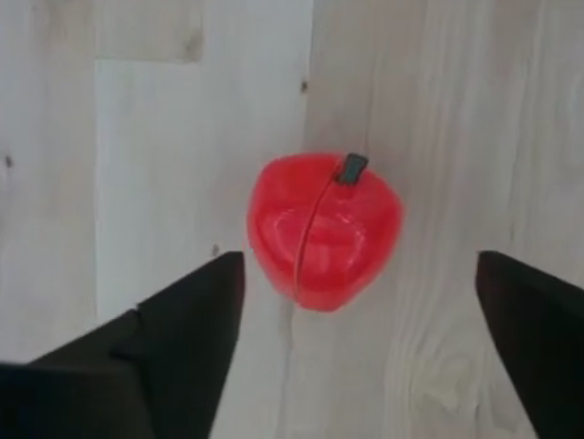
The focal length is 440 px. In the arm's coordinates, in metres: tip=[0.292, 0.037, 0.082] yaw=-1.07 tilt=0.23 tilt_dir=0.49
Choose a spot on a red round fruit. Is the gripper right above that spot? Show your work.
Red round fruit: pixel (324, 229)
Spot straight below the gripper: (354, 237)
Error right in the picture ≈ -0.011 m
Error up in the picture ≈ 0.004 m
Picture right, in the arm's axes = (cos(yaw), sin(yaw)) = (cos(-1.07), sin(-1.07)) = (0.480, -0.877)
Picture up, in the arm's axes = (-sin(yaw), cos(yaw)) = (0.877, 0.480)
Move = error right × picture right + error up × picture up = -0.011 × (0.480, -0.877) + 0.004 × (0.877, 0.480) = (-0.002, 0.012) m
New position = tip + move = (0.292, 0.037) + (-0.002, 0.012) = (0.290, 0.049) m
Length of the move = √((-0.002)² + 0.012²) = 0.012 m
Lined up (within 0.02 m)? 0.012 < 0.02, so yes
